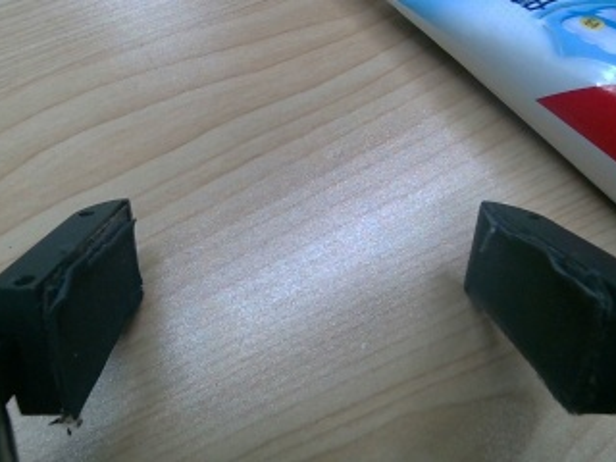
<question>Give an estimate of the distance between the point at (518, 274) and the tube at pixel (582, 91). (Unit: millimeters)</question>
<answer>58 mm.</answer>
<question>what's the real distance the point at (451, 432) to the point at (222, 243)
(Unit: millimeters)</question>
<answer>69 mm.</answer>
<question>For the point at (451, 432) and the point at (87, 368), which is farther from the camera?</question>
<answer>The point at (451, 432).</answer>
